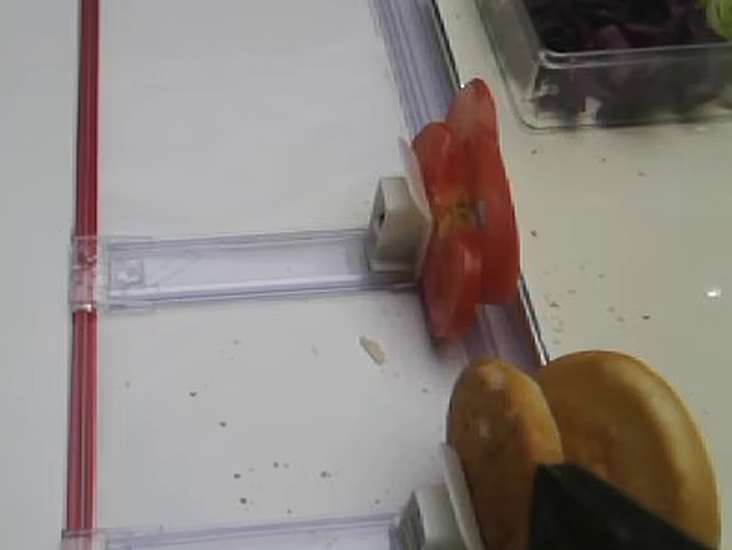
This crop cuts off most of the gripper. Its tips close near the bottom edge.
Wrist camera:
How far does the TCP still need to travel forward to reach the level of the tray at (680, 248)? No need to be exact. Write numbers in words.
Twenty-nine centimetres.
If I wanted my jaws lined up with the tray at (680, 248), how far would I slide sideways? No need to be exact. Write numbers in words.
Twenty centimetres right.
